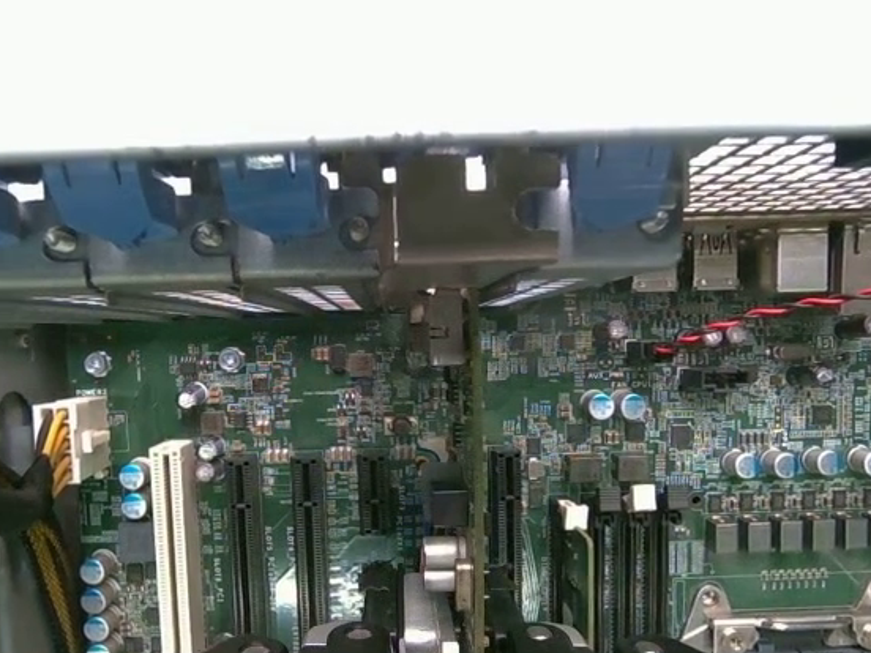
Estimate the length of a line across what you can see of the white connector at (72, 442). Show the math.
Physical size ≈ 2.3 cm
Opposite edges: (68, 400), (77, 483)
Apparent size = √((77 − 68)² + (483 − 400)²) = 83 px
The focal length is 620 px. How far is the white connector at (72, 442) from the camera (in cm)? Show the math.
Distance = focal length × physical size ÷ apparent size = 620 × 2.3 ÷ 83 = 17.2 cm
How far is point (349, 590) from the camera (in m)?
0.198
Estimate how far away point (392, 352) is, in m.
0.194
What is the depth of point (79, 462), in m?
0.174
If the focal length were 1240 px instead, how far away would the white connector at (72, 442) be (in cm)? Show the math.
Distance = focal length × physical size ÷ apparent size = 1240 × 2.3 ÷ 83 = 34.4 cm
